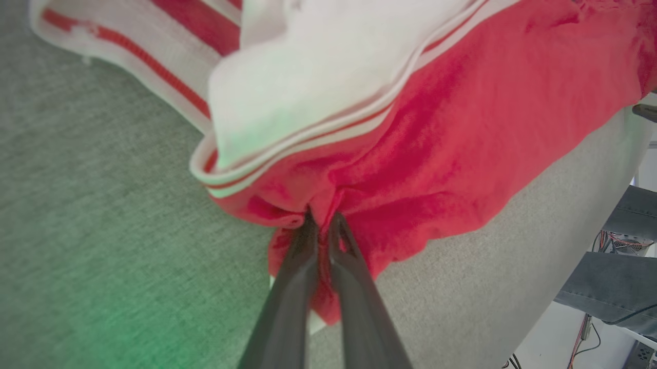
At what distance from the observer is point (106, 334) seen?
0.084 m

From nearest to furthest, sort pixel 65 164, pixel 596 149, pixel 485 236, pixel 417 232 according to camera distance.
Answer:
pixel 65 164
pixel 417 232
pixel 485 236
pixel 596 149

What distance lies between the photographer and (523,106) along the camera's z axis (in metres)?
0.158

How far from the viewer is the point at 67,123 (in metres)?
0.076

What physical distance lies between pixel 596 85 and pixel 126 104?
30.2cm

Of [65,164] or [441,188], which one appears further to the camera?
[441,188]

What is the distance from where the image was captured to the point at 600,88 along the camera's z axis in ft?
0.617

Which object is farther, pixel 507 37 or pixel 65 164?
pixel 507 37

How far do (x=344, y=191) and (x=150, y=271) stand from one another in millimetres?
78

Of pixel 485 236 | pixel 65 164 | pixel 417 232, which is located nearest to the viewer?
pixel 65 164

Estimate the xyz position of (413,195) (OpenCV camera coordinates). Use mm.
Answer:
(43, 8, 123)

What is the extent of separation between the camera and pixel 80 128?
7.8 cm

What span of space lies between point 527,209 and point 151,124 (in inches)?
9.17

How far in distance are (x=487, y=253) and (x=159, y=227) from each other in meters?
0.186

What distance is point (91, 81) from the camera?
0.078 metres

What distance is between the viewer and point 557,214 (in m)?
0.206

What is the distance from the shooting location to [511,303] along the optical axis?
195 mm

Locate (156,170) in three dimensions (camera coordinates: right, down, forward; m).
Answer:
(-0.059, -0.003, 0.086)

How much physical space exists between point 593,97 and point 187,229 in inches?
11.38

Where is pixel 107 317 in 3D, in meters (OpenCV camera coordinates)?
(-0.077, 0.049, 0.084)

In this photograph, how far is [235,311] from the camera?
0.100 m

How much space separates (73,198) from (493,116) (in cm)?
19.6

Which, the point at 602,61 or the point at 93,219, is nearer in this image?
the point at 93,219
